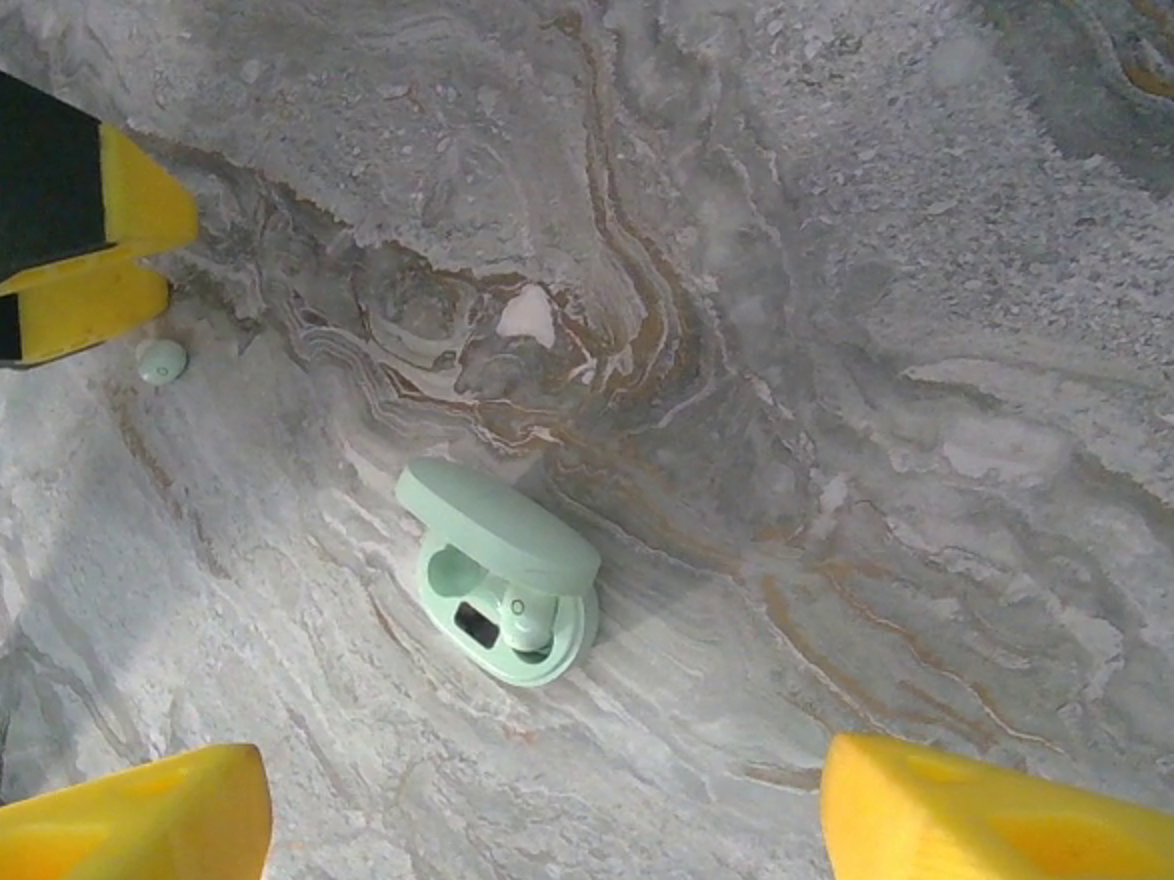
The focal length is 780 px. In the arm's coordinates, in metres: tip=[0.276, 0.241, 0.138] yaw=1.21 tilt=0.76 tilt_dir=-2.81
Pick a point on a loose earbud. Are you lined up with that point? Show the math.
Loose earbud: at (161, 361)
Where the gripper would land if lowered vertically: (796, 666)
Error right in the picture ≈ -0.247 m
Error up in the picture ≈ 0.115 m
Picture right, in the arm's axes = (cos(yaw), sin(yaw)) = (cos(1.21), sin(1.21)) = (0.353, 0.936)
Picture up, in the arm's axes = (-sin(yaw), cos(yaw)) = (-0.936, 0.353)
Move = error right * picture right + error up * picture up = -0.247 * (0.353, 0.936) + 0.115 * (-0.936, 0.353) = (-0.195, -0.191) m
Goal = tip + move = (0.276, 0.241) + (-0.195, -0.191) = (0.081, 0.050) m
Length of the move = sqrt((-0.195)^2 + (-0.191)^2) = 0.273 m
Lined up (within 0.02 m)? 0.273 >= 0.02, so no
